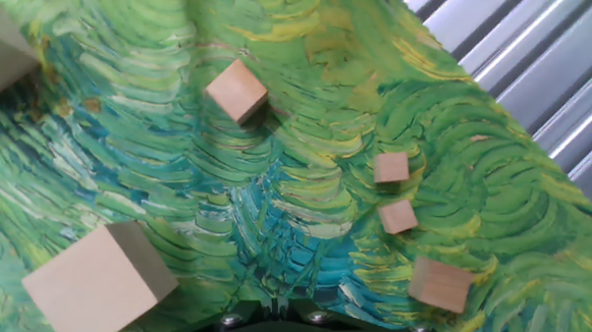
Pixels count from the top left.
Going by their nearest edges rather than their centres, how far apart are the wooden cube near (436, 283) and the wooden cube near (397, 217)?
2.2 centimetres

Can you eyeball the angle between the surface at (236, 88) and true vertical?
89 deg

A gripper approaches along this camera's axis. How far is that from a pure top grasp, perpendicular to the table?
4 deg

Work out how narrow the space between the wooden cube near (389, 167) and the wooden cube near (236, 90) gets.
8.6 centimetres

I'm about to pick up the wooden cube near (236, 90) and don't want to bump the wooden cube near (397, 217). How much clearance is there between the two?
10.9 centimetres

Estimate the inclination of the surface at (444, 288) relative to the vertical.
86 deg

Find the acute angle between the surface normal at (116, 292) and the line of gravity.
1 deg

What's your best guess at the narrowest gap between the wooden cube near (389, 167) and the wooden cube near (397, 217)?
1.4 centimetres

